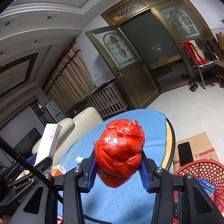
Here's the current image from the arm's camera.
**Distance from camera to the surface at (154,77) minus distance to the red plastic bag at (119,152): what is it, in metres?**
2.33

**Distance from camera to the surface at (63,55) minus distance to the surface at (111,60): what is it, in metres?**
1.07

**Distance from camera to the surface at (43,97) minus distance to the surface at (190,155): what is it, in metres?**
3.88

